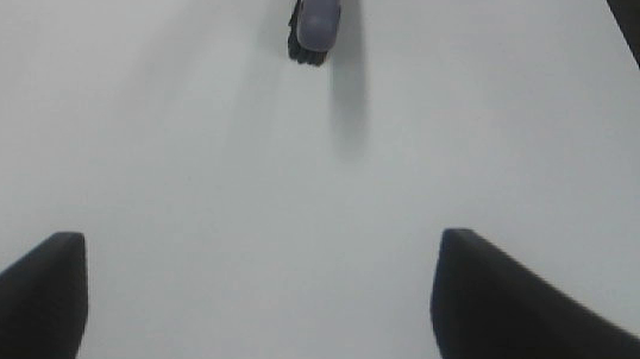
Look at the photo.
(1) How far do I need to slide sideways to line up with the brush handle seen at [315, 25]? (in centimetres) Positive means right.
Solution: 4.4
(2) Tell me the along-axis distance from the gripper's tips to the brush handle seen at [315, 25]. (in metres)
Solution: 0.298
